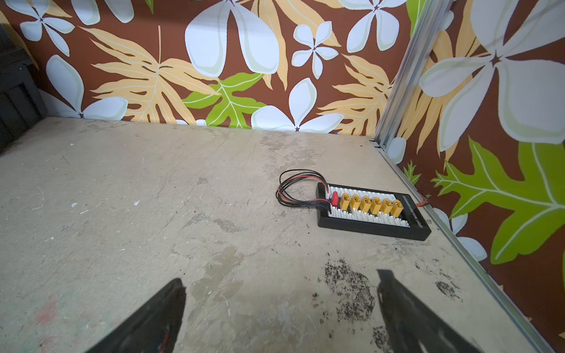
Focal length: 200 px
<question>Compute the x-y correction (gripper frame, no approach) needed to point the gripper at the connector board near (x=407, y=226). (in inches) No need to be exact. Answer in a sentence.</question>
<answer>It's 6 in to the right and 3 in down in the gripper's frame.</answer>
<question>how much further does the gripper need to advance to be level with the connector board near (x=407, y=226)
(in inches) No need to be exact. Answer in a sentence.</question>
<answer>Along the tool axis, the connector board near (x=407, y=226) sits beyond the tool tip by 5 in.</answer>
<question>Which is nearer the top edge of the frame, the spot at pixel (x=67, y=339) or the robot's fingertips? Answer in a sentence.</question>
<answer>The robot's fingertips are nearer the top of the frame than the spot at pixel (x=67, y=339).</answer>
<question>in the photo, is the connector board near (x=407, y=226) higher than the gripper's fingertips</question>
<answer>Yes.</answer>
